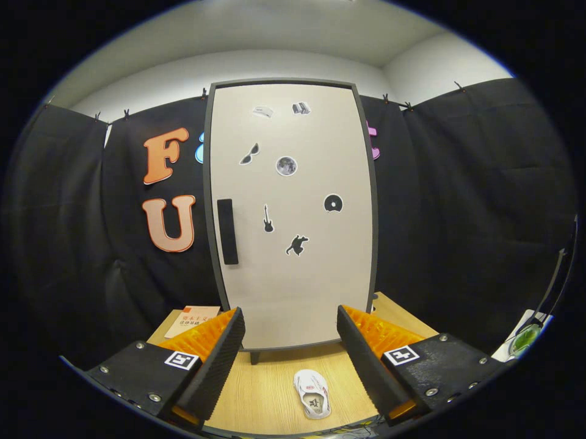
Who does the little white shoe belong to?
I can't tell who owns the shoe from a photo.
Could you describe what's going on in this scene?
A gripper with orange fingers is pointed at a tall, pale cabinet door decorated with black-and-white stickers. Black curtains hang around it with large colourful letters on them, and a white shoe rests on the wooden surface in front.
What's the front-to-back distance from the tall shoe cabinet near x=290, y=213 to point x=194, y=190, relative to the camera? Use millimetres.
435
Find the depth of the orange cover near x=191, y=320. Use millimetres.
559
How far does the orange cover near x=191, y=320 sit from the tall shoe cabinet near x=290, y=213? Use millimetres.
574
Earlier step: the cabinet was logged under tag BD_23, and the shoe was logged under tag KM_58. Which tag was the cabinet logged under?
The cabinet was logged under tag BD_23.
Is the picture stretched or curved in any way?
Yes, strong fisheye distortion with dark corners.
